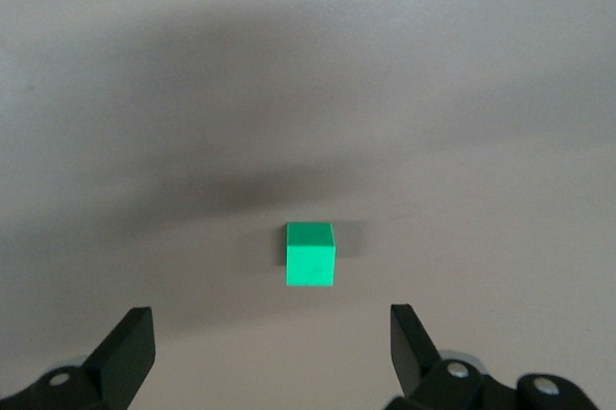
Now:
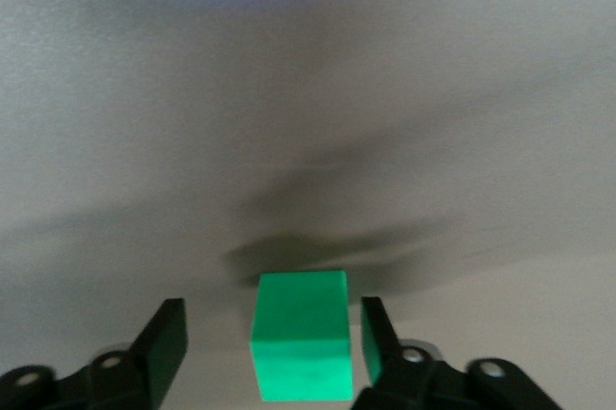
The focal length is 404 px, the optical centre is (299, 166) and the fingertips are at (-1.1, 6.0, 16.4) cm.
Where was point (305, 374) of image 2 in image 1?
[311, 267]
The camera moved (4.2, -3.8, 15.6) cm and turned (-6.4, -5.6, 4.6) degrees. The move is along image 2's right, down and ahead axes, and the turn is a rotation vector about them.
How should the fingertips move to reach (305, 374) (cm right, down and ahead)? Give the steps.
Match in image 1: (311, 267)
Lens distortion: small
Without the rotation = (311, 267) rotated by (6.4, 5.6, -4.6) degrees = (356, 218)
Parallax in y = 218 - 374 = -156 px
Pixels from centre = 218 - 166 = 52 px
Depth = (focal length * move down - pixels from centre * move ahead) / parallax = (404 * (-3.8) - 52 * 15.6) / (-156) = (-1535.2 - 811.2) / (-156) = -2346.4 / (-156) = 15.0 cm
Right of the camera = (x - centre x) * depth / focal length = (305 - 299) * 15.0 / 404 = 0.2 cm
Down from the camera = (y - centre y) * depth / focal length = (374 - 166) * 15.0 / 404 = 7.7 cm
From the fingertips = (right, down, depth) - fingertips = (0.2, 7.7, 15.0) - (-1.1, 6.0, 16.4) = (1.3, 1.7, -1.4) cm
Between the fingers? maybe
